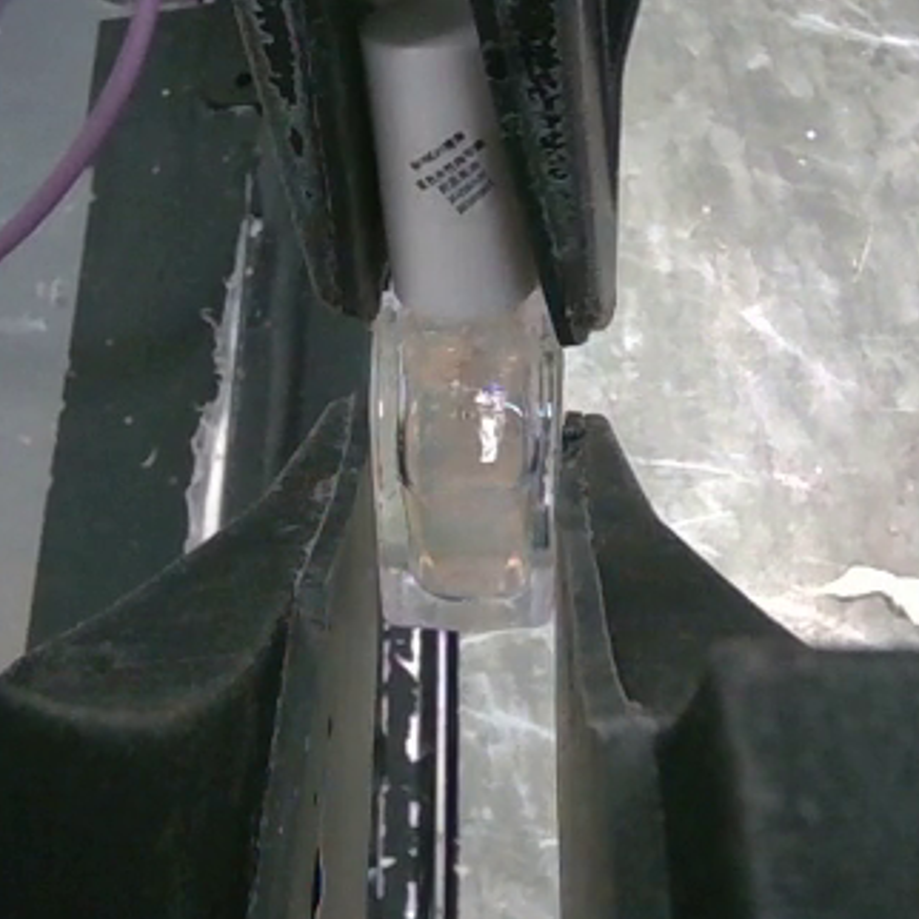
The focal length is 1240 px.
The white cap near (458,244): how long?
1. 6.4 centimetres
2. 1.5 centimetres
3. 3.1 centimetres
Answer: 3
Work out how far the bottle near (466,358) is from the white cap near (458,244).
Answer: 1.3 centimetres
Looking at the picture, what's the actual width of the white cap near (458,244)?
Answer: 1.2 centimetres
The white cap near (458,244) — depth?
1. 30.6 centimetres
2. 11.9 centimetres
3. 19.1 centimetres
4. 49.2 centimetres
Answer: 2
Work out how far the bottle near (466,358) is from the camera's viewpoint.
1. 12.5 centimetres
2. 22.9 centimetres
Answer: 1
